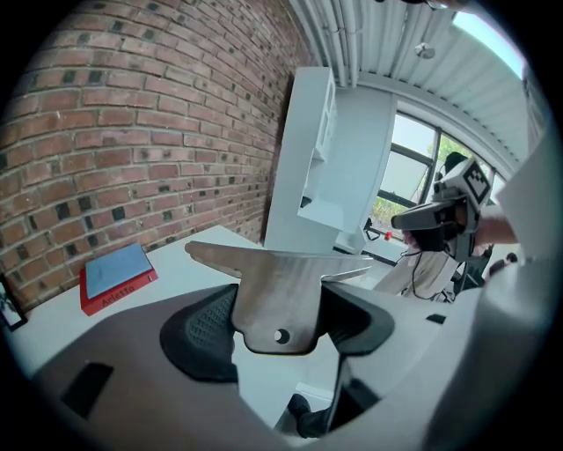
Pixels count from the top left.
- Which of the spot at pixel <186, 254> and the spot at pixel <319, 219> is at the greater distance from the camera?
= spot at pixel <319, 219>
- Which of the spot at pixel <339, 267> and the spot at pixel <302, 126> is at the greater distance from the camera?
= spot at pixel <302, 126>
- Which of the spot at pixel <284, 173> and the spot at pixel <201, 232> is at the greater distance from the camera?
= spot at pixel <284, 173>
